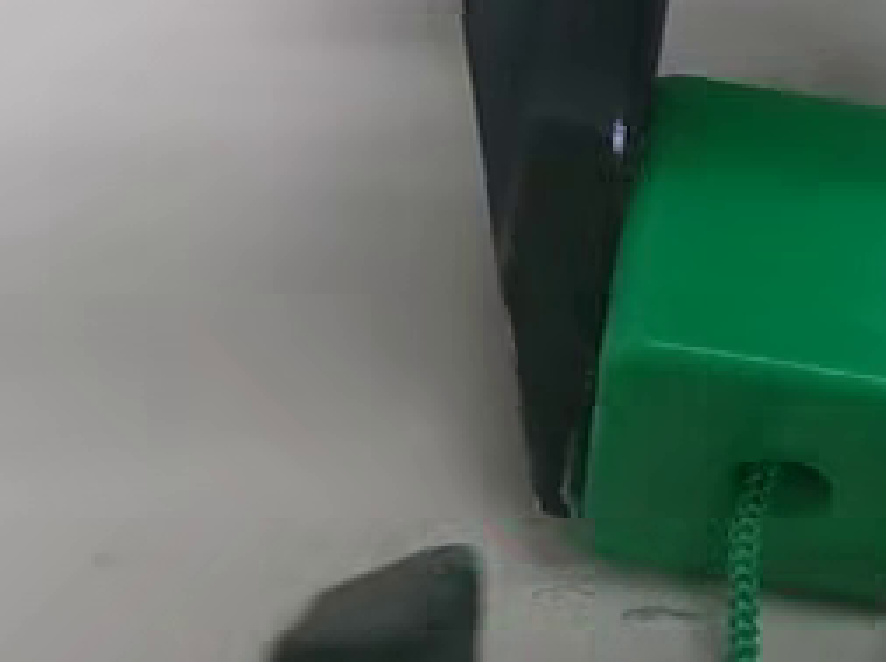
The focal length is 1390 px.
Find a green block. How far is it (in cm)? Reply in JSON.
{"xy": [810, 288], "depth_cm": 9.8}
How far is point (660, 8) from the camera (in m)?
0.108
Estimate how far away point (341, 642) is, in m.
0.075
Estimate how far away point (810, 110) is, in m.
0.108
